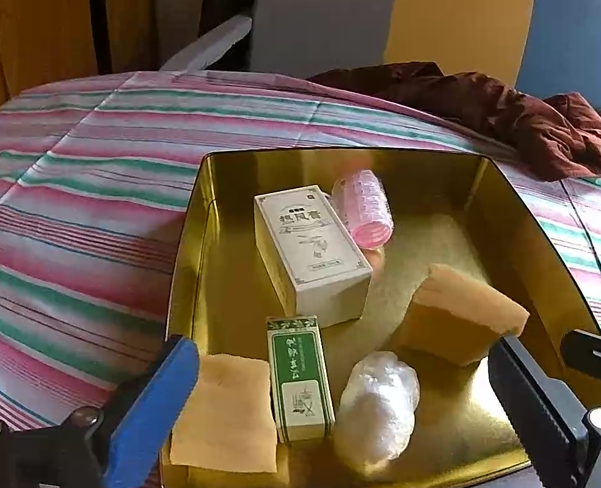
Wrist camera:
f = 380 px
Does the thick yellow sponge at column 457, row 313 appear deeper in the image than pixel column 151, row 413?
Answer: yes
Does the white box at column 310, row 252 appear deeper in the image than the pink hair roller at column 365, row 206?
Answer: no
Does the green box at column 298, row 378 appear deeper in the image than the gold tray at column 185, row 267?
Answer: no
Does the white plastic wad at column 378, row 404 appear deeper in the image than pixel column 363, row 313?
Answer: no
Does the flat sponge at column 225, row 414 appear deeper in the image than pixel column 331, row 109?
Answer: no
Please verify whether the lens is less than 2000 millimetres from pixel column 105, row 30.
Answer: yes
